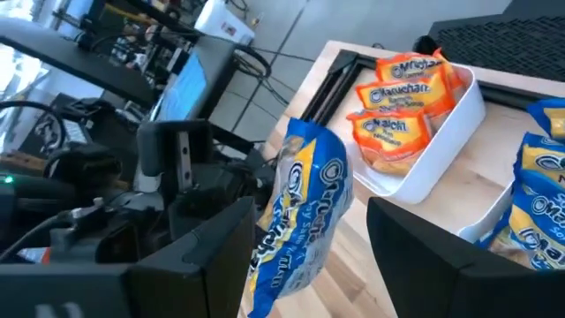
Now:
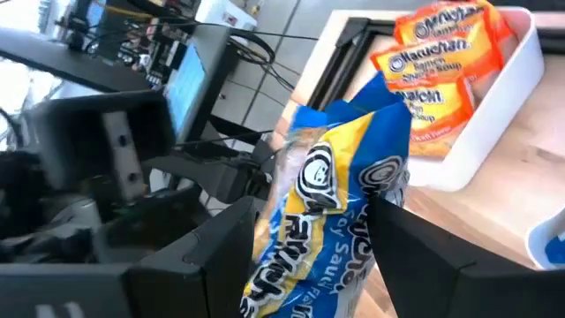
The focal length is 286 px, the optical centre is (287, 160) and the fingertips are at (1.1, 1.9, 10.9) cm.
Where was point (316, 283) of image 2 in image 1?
[294, 243]
